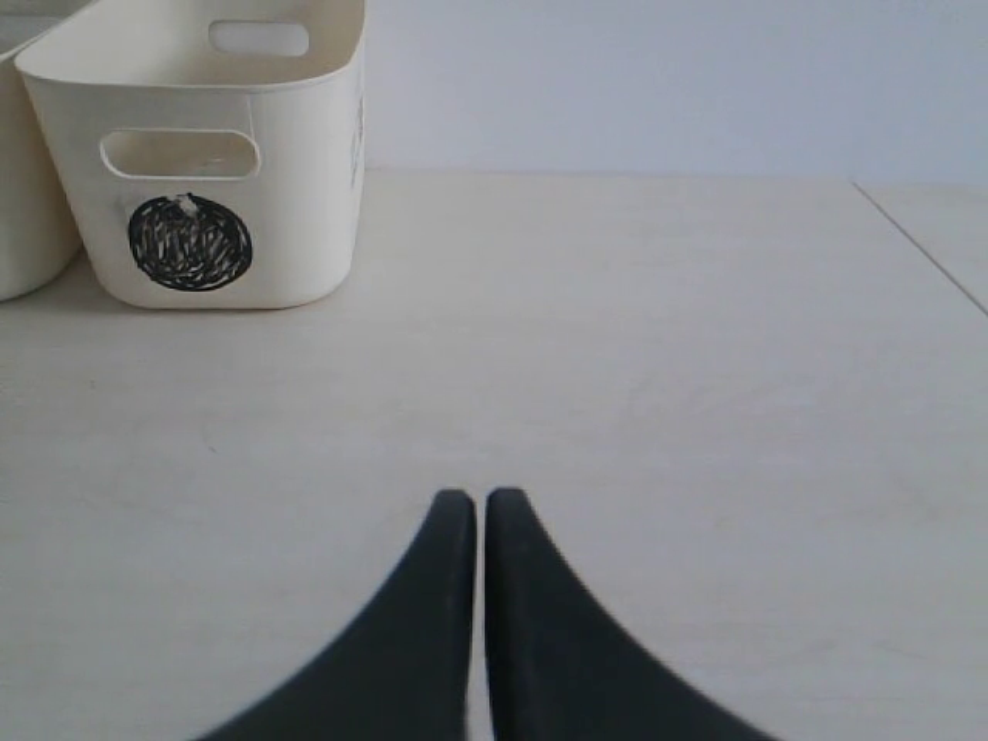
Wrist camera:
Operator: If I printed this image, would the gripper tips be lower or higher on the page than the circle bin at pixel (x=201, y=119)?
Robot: lower
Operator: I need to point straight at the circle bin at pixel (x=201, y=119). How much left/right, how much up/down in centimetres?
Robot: left: 14.4 cm and up: 4.0 cm
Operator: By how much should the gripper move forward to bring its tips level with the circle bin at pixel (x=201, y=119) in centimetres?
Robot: about 30.7 cm
